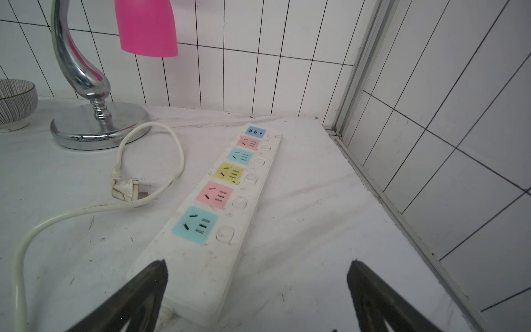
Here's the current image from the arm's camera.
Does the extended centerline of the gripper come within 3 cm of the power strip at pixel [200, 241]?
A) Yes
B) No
B) No
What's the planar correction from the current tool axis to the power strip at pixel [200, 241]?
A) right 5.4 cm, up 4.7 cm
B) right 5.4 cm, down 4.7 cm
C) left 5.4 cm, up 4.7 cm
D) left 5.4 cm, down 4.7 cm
D) left 5.4 cm, down 4.7 cm
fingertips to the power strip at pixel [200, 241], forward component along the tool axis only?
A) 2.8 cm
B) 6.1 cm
B) 6.1 cm
